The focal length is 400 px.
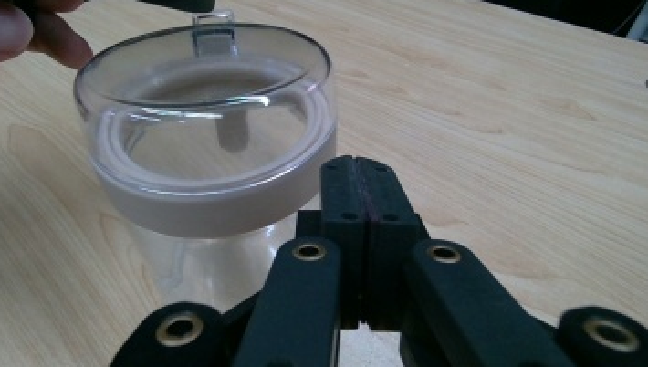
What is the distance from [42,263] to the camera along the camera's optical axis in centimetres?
19.4

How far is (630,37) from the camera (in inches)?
50.70

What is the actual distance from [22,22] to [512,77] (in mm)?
331

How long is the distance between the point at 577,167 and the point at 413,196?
0.372 feet

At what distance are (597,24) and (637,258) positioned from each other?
162.7cm

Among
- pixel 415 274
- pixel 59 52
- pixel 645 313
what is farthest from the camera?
pixel 645 313

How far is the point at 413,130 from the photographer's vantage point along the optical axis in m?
0.278

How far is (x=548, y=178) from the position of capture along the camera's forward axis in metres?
0.245

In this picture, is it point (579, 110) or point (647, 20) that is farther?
point (647, 20)

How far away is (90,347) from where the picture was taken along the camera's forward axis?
0.165m

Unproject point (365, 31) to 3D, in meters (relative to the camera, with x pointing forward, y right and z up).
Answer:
(0.394, 0.042, 0.152)

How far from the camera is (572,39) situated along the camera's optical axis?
0.387 meters

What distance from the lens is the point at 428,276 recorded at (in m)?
0.066

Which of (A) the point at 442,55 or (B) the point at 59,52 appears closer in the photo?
(B) the point at 59,52

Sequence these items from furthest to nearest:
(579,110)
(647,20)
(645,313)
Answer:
(647,20) > (579,110) > (645,313)

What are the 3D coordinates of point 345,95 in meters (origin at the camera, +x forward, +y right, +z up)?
(0.310, 0.017, 0.069)

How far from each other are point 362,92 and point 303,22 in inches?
5.72

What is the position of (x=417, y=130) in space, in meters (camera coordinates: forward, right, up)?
(0.278, 0.065, 0.037)

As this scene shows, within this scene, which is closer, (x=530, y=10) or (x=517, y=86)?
(x=517, y=86)

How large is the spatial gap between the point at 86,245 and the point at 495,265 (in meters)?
0.208

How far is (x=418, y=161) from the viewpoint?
0.835 feet

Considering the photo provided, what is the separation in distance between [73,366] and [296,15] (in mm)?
373

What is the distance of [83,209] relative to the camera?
0.723 feet
